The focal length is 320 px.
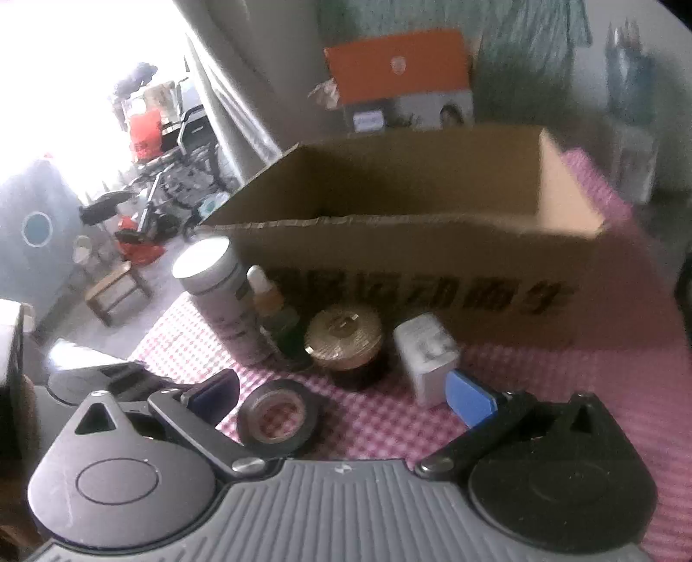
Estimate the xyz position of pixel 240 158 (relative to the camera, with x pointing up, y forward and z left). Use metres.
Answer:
(0.588, 1.281, 0.454)

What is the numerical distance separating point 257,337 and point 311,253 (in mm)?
85

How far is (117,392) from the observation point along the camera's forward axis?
5.77 inches

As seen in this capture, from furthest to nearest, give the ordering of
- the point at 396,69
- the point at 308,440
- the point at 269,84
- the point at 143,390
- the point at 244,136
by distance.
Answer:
the point at 244,136, the point at 269,84, the point at 396,69, the point at 308,440, the point at 143,390

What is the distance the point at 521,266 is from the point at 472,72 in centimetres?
93.2

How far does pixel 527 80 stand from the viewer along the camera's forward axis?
1100 millimetres

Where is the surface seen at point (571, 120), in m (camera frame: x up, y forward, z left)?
(0.839, 1.113, -1.100)

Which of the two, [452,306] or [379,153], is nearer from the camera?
[452,306]

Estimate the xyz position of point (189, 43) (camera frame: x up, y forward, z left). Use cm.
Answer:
(98.8, 87.8, 61.1)

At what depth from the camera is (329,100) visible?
0.953 m

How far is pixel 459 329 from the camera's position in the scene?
23.7cm

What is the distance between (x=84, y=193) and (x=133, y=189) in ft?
1.635

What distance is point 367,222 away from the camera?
0.197 m

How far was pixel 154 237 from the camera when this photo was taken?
1692mm

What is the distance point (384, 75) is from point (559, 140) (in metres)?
1.020

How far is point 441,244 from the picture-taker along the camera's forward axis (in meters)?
0.190

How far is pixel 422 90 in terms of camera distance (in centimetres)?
83.8

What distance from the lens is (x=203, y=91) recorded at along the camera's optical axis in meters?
1.092

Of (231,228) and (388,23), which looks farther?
(388,23)

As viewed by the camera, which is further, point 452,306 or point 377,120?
point 377,120

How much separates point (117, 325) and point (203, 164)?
36.60 inches

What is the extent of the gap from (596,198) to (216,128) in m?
1.386

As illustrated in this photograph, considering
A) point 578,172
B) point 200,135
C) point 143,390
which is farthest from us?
point 200,135
